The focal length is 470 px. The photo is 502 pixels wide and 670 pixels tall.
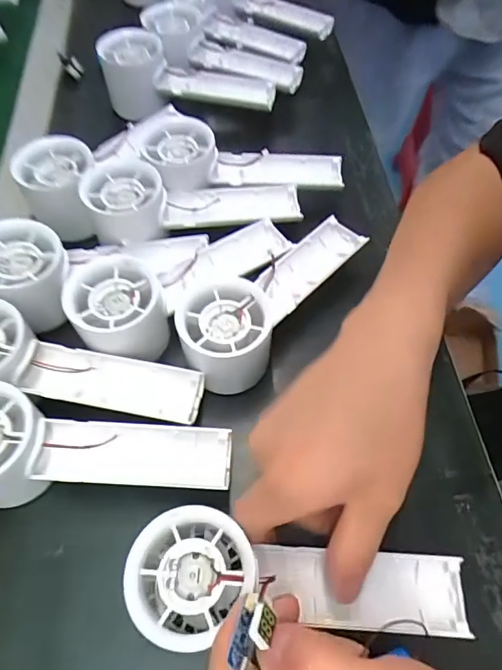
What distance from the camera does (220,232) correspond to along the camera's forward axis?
14.09 inches

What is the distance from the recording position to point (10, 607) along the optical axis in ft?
0.803

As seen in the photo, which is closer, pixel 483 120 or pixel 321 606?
pixel 321 606

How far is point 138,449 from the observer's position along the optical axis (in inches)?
10.18

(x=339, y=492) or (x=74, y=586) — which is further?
(x=74, y=586)

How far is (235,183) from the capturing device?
382mm

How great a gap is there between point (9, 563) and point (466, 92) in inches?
34.08

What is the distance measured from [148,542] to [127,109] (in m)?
0.404

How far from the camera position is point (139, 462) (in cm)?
25.7

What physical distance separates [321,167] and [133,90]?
196 millimetres

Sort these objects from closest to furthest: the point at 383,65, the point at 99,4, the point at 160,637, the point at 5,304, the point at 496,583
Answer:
the point at 160,637
the point at 496,583
the point at 5,304
the point at 99,4
the point at 383,65

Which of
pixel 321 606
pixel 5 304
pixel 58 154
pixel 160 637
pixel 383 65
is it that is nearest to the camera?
pixel 160 637

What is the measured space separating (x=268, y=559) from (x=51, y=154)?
0.321m

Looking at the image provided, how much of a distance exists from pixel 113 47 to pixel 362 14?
0.411 m

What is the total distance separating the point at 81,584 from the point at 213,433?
0.108 meters

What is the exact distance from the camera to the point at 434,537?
26.3 cm

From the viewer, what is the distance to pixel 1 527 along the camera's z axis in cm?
26.0

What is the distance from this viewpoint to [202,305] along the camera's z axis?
28.7 centimetres

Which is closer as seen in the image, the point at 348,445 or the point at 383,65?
the point at 348,445

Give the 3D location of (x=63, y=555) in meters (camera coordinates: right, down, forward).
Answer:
(-0.104, 0.122, 0.256)

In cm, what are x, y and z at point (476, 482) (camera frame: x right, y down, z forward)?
(13.5, 8.8, 27.5)

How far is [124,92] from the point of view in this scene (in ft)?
1.447

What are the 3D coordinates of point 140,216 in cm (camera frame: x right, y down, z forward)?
(-7.7, -8.3, 32.7)
